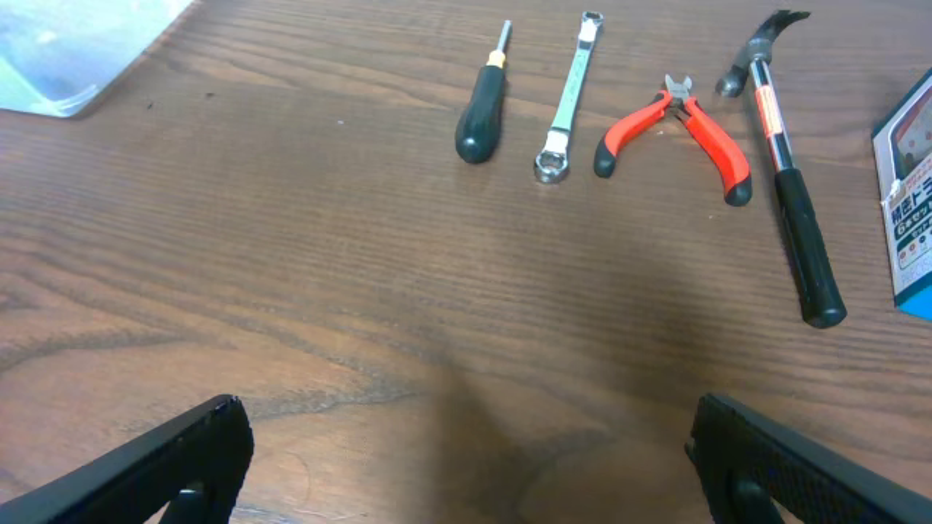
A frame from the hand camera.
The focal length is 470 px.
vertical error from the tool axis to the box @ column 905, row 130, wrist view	up by 30 mm
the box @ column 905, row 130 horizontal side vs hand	right
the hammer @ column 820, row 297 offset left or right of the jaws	right by 160 mm
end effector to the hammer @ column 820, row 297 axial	113 mm
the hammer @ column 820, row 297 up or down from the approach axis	down
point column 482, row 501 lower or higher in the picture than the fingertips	lower
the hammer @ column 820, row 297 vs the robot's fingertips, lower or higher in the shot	higher
